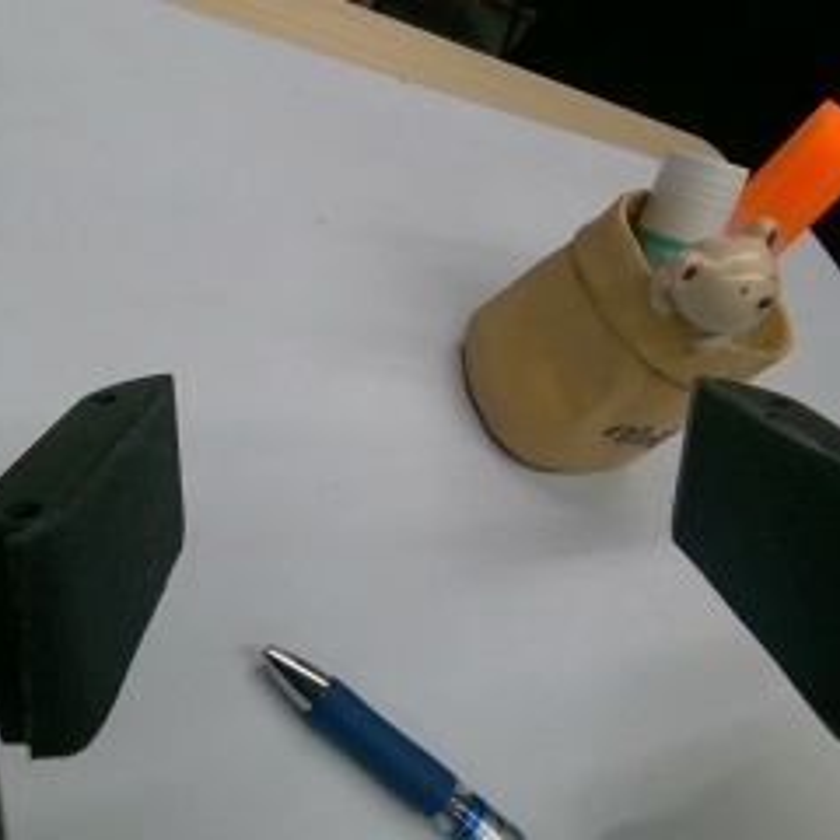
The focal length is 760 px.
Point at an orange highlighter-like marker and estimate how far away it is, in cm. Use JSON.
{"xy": [831, 148], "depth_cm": 23.0}
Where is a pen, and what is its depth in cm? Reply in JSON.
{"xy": [358, 729], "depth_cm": 17.2}
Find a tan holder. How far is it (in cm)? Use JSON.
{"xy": [586, 365], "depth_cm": 23.5}
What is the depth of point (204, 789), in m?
0.16
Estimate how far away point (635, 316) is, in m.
0.22
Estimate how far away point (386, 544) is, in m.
0.22
